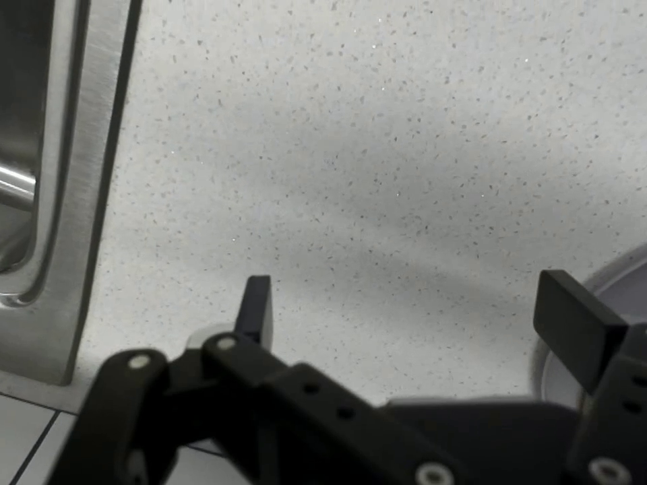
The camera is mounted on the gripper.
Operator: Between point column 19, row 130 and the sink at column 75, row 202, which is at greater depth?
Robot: point column 19, row 130
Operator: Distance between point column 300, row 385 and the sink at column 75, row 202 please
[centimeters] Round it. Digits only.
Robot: 31
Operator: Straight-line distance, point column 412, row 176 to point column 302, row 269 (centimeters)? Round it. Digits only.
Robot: 11
